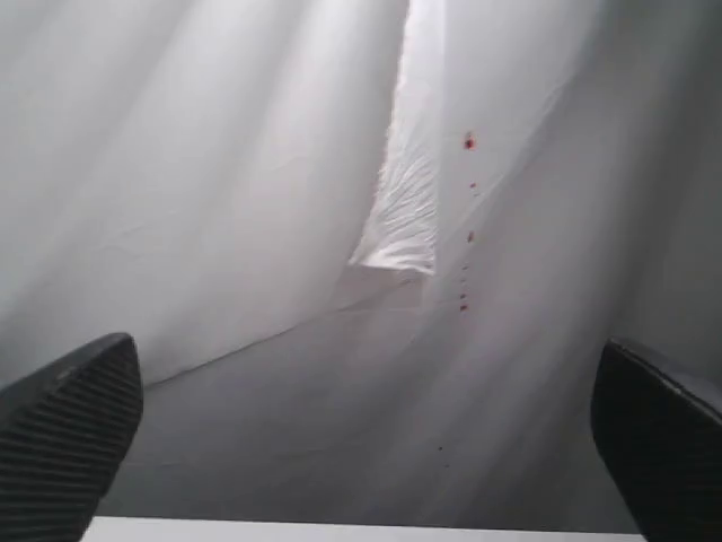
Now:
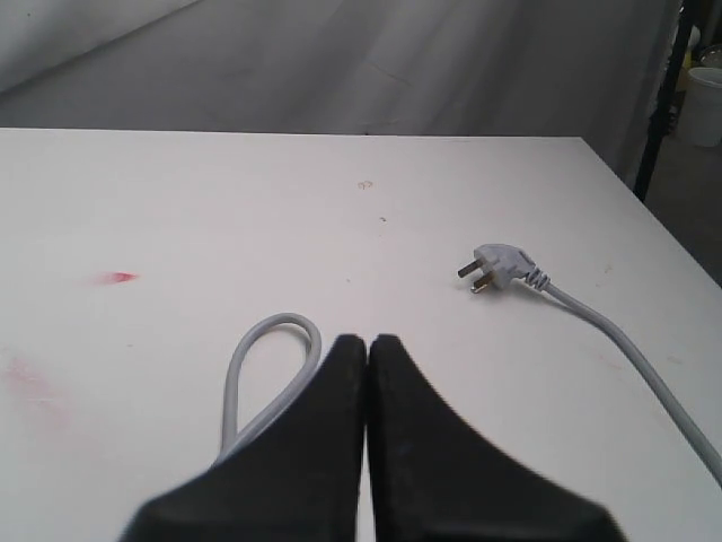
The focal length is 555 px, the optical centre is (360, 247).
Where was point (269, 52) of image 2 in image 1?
[347, 372]
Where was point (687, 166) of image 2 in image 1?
out of view
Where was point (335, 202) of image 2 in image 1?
out of view
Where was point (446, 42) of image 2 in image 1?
[527, 365]
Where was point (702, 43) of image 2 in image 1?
out of view
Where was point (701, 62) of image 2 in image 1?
out of view
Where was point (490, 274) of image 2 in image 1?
out of view
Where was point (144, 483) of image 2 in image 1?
out of view
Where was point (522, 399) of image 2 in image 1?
out of view
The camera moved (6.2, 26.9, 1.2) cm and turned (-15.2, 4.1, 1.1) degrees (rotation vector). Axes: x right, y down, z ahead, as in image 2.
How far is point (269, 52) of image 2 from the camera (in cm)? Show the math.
Same point in image 1: (347, 372)
Lens distortion: small
Corrected for the turn = (347, 372) rotated by (15.2, -4.1, -1.1) degrees = (309, 223)
Shift in y = 223 − 52 = 171 px
Pixels from centre = 223 − 247 = -24 px
Depth = (focal length × move down − pixels from centre × move ahead) ÷ shift = (555 × 26.9 − (-24) × 1.2) ÷ 171 = (14929.5 − (-28.8)) ÷ 171 = 14958.3 ÷ 171 = 87.5 cm
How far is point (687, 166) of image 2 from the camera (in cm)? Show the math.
Same point in image 1: out of view, so can't triangulate
Depth by eye ≈ 225.0 cm
